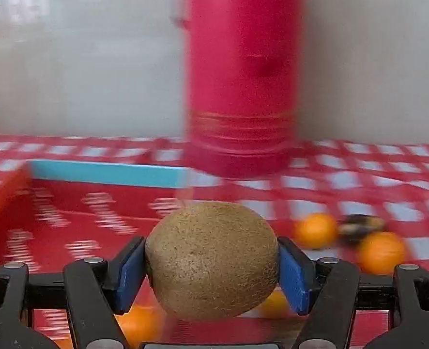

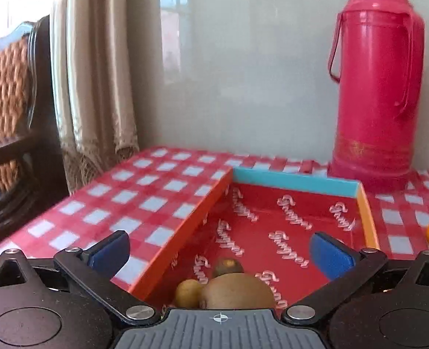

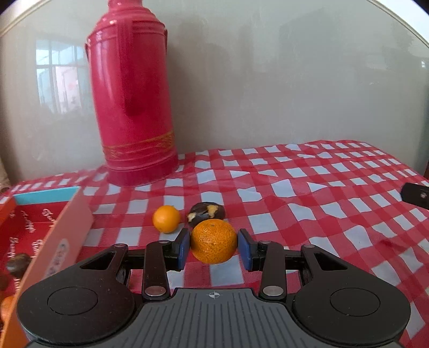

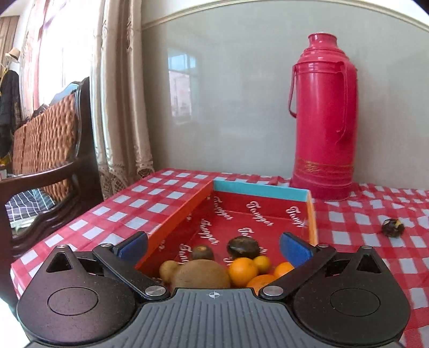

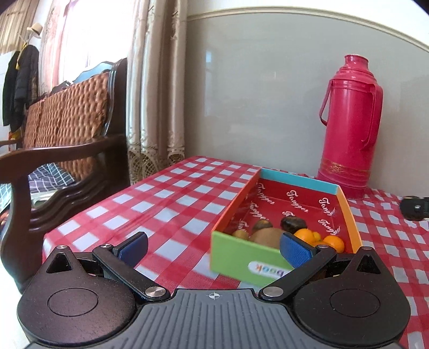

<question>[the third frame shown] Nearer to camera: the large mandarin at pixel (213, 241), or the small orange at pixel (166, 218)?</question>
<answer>the large mandarin</answer>
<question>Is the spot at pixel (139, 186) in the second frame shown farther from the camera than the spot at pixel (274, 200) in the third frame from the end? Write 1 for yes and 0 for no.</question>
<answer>1</answer>
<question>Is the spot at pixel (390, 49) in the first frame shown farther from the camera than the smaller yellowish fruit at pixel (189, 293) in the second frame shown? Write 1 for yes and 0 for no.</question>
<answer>1</answer>
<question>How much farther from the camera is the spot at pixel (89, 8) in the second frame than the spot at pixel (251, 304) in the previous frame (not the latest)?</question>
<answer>44.2 centimeters</answer>
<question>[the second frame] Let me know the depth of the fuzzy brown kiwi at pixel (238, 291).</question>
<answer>18.5 centimeters</answer>
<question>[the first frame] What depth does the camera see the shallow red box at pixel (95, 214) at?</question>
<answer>35.3 centimeters</answer>
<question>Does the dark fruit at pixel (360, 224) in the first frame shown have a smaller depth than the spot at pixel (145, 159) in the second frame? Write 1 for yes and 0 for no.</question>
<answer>1</answer>
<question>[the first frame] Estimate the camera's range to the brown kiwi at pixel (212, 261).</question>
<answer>11.7 centimeters</answer>
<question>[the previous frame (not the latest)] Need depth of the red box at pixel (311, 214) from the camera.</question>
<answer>23.3 centimeters</answer>
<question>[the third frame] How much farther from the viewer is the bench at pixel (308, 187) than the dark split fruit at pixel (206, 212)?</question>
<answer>7.1 centimeters</answer>
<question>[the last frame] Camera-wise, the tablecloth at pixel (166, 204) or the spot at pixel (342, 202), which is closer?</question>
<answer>the spot at pixel (342, 202)</answer>
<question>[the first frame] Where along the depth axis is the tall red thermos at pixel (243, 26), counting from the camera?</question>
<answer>35.6 centimeters</answer>
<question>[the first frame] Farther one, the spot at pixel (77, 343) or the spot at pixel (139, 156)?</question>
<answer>the spot at pixel (139, 156)</answer>
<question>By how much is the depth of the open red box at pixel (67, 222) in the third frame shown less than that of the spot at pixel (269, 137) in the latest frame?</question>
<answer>43.0 centimeters</answer>
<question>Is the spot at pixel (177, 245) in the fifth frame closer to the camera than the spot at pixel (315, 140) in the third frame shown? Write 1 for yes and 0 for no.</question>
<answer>1</answer>
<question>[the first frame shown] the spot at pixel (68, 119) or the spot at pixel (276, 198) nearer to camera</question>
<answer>the spot at pixel (276, 198)</answer>
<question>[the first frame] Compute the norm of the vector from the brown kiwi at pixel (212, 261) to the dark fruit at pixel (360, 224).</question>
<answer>22.5 centimeters</answer>
